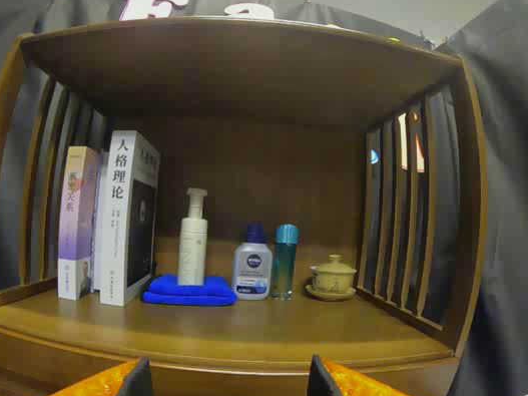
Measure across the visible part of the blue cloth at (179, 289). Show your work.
Physical span ≈ 12.6 cm
Edges: (149, 288), (234, 292)
Span in pixels = sqrt((234 - 149)^2 + (292 - 288)^2) = 85 px
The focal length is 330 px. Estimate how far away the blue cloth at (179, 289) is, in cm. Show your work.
Distance from the camera = focal length * physical span / span in pixels = 330 * 12.6 / 85 = 48.9 cm
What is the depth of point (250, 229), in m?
0.532
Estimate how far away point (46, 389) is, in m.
0.267
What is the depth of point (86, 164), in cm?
42.1
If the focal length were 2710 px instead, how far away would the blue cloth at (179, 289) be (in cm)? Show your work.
Distance from the camera = focal length * physical span / span in pixels = 2710 * 12.6 / 85 = 401.7 cm
